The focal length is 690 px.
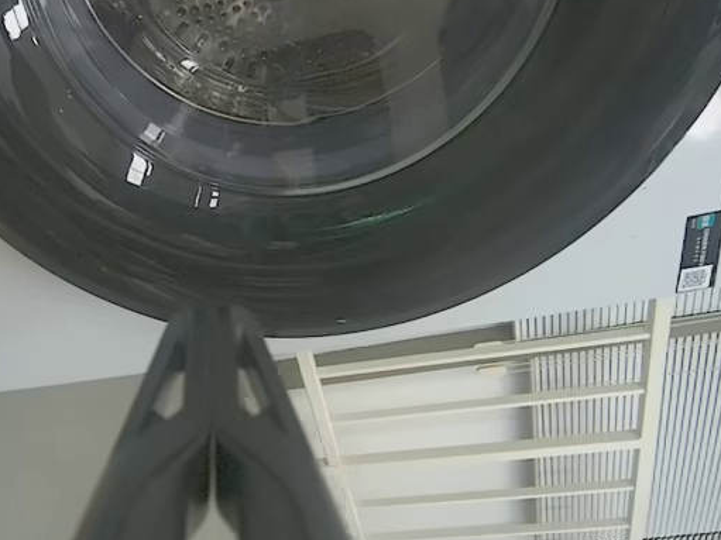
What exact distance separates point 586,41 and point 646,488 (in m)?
1.755

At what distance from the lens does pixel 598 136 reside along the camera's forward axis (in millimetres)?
440

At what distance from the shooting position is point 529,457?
1945 millimetres

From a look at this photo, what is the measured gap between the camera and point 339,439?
1.914m

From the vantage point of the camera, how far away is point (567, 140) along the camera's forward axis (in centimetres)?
44.8

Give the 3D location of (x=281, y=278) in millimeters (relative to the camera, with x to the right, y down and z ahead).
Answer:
(-58, 6, 499)

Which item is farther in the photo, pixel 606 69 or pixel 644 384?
pixel 644 384

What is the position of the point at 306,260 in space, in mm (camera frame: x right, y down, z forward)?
(-39, -7, 500)

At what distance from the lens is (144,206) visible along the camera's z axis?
1.583ft

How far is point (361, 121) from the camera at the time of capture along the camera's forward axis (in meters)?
0.478

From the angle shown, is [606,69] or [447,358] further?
[447,358]

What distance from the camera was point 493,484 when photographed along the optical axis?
201.0 centimetres

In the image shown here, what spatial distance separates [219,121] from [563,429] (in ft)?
5.425

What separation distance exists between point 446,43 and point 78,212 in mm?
265

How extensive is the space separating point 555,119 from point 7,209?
0.352 meters

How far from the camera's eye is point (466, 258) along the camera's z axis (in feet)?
1.579
